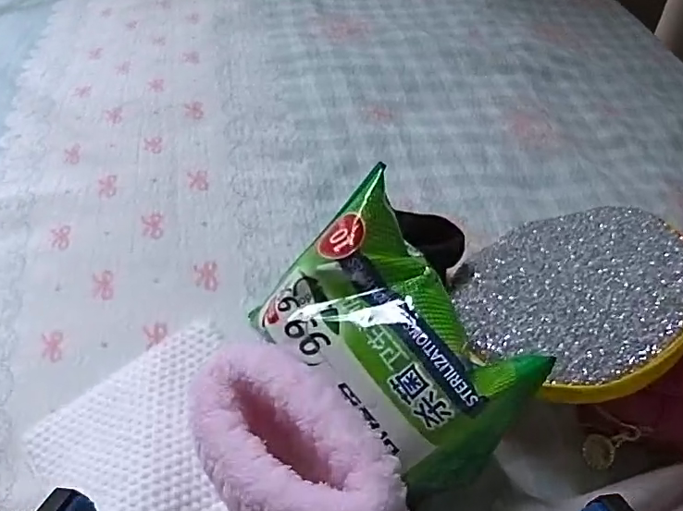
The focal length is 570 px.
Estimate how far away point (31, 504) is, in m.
0.191
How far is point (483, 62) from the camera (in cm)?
35.4
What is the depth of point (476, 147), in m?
0.305
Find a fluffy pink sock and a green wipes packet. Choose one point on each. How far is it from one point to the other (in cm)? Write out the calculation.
Fluffy pink sock: at (311, 488), depth ≈ 14.6 cm
Green wipes packet: at (363, 305), depth ≈ 17.2 cm
Offset across the image ≈ 5.1 cm
Depth offset = 17.2 - 14.6 = 2.6 cm
Total distance = sqrt(offset across the image^2 + depth offset^2) = sqrt(5.1^2 + 2.6^2) = 5.7 cm
